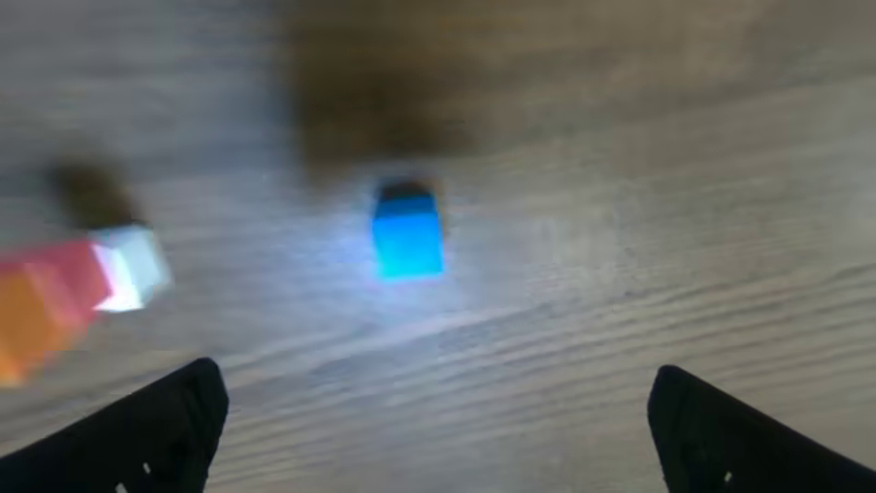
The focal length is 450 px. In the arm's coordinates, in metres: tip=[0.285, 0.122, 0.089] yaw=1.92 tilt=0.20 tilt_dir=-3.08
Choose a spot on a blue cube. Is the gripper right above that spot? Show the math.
Blue cube: at (407, 237)
Going straight down, the gripper lands at: (428, 268)
Gap right in the image ≈ -0.008 m
Gap up in the image ≈ 0.013 m
Image right, in the arm's axes = (cos(yaw), sin(yaw)) = (cos(1.92), sin(1.92)) = (-0.342, 0.940)
Image up, in the arm's axes = (-sin(yaw), cos(yaw)) = (-0.940, -0.342)
Move = gap right × image right + gap up × image up = -0.008 × (-0.342, 0.940) + 0.013 × (-0.940, -0.342) = (-0.009, -0.012) m
Goal = tip + move = (0.285, 0.122) + (-0.009, -0.012) = (0.276, 0.110) m
Length of the move = √((-0.009)² + (-0.012)²) = 0.015 m
Lined up (within 0.02 m)? 0.015 < 0.02, so yes
